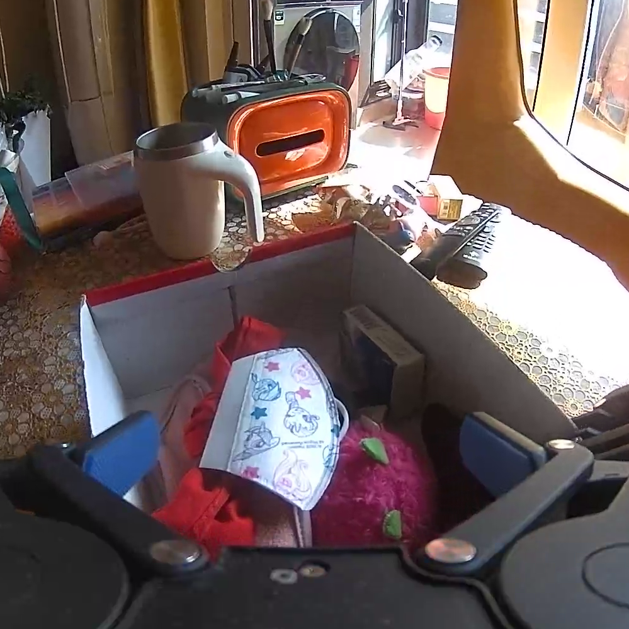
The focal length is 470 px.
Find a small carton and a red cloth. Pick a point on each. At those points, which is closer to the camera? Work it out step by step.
Small carton: pixel (385, 368), depth: about 29.7 cm
Red cloth: pixel (203, 510), depth: about 18.1 cm
Comparison: 18.1 < 29.7
Closer: red cloth
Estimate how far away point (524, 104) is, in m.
0.805
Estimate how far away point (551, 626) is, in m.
0.042
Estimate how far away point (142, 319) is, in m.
0.287
